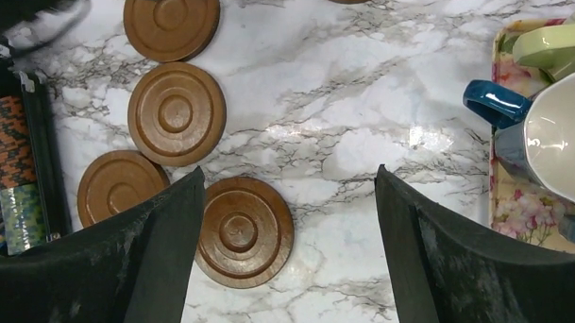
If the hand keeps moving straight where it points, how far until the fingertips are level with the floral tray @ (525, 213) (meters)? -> 0.070 meters
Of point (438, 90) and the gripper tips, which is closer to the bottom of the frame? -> the gripper tips
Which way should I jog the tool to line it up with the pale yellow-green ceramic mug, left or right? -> right
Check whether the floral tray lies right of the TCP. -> yes
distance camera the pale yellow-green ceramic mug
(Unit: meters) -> 0.236 meters
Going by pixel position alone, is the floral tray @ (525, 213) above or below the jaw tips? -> below
